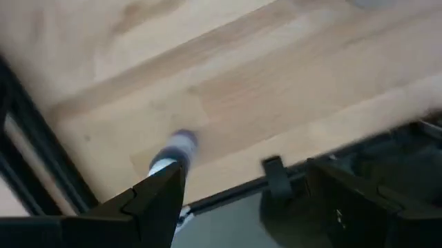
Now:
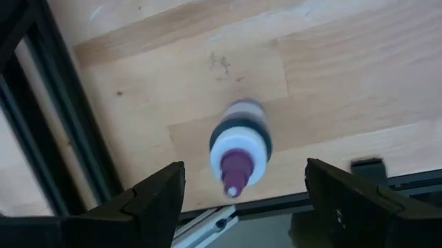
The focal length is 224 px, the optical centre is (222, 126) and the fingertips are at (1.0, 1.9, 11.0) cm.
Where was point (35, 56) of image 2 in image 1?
[18, 122]
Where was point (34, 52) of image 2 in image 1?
[16, 119]
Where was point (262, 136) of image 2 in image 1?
[196, 154]
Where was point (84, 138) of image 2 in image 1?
[65, 176]
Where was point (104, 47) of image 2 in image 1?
[70, 105]
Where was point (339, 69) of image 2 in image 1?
[240, 100]
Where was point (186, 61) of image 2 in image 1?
[134, 109]
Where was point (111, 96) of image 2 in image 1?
[81, 141]
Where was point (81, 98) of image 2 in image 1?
[58, 146]
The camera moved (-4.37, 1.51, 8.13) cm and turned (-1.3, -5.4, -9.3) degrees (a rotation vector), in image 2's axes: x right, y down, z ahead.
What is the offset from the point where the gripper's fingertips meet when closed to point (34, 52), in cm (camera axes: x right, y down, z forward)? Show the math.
Same point in image 1: (16, 119)
Lens distortion: small
Corrected for the turn = (16, 119) rotated by (1.3, 5.4, 9.3) degrees = (55, 85)
Disparity in y = 85 − 52 = 33 px
Pixels from centre = 85 − 126 = -41 px
Depth = (focal length × move down − pixels from centre × move ahead) ÷ disparity = (224 × 1.51 − (-41) × 8.13) ÷ 33 = (338.24 − (-333.33)) ÷ 33 = 671.57 ÷ 33 = 20.4 cm
Right of the camera ≈ -17.4 cm
Down from the camera ≈ -6.8 cm
From the fingertips = (right, down, depth) − fingertips = (-17.4, -6.8, 20.4) − (1.0, 1.9, 11.0) = (-18.4, -8.7, 9.4) cm
Between the fingers? no
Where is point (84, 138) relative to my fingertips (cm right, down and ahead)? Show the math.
Same point in image 1: (65, 176)
Lens distortion: small
Corrected for the turn = (65, 176) rotated by (1.3, 5.4, 9.3) degrees = (90, 145)
Disparity in y = 145 − 138 = 7 px, too small to triangulate
Depth by eye ≈ 22.1 cm
Right of the camera ≈ -13.8 cm
Down from the camera ≈ 1.3 cm
From the fingertips = (right, down, depth) − fingertips = (-13.8, 1.3, 22.1) − (1.0, 1.9, 11.0) = (-14.8, -0.6, 11.1) cm
Between the fingers? no
